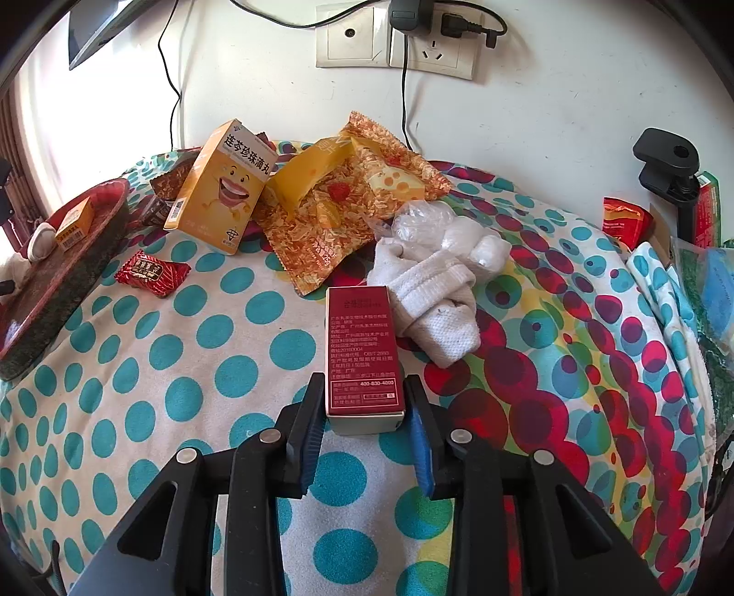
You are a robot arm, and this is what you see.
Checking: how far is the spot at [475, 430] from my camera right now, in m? The range from the camera to the spot at [475, 430] is 0.115 metres.
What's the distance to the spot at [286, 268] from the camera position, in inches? From the lens, the spot at [286, 268] is about 6.9 inches away.
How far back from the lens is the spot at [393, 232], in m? The distance from the camera to the spot at [393, 232] is 0.170 metres.
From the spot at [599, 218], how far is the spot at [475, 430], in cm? distance from the spot at [599, 218] to the spot at [475, 430] is roughly 31.8 centimetres
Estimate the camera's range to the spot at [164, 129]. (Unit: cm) Measured from the camera, the spot at [164, 129] is 32.5 centimetres away.
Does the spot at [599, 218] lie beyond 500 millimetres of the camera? no
